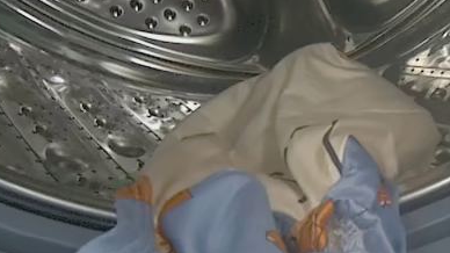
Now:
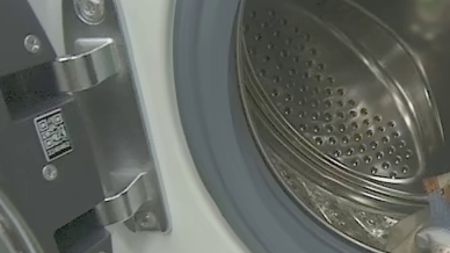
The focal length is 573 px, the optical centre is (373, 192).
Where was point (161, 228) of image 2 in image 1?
out of view
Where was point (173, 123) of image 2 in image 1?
out of view
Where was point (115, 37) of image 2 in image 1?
out of view
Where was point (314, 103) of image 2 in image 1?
out of view
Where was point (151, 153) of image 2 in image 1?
out of view
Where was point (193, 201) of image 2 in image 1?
out of view
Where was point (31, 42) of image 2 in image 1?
out of view
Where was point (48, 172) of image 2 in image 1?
out of view
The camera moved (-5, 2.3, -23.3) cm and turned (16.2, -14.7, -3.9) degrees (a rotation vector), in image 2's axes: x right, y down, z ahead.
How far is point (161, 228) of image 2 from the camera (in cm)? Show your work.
Same point in image 1: out of view, so can't triangulate
Depth by eye ≈ 36.1 cm
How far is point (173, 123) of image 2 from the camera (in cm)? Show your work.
Same point in image 1: out of view, so can't triangulate
Depth by eye ≈ 33.2 cm
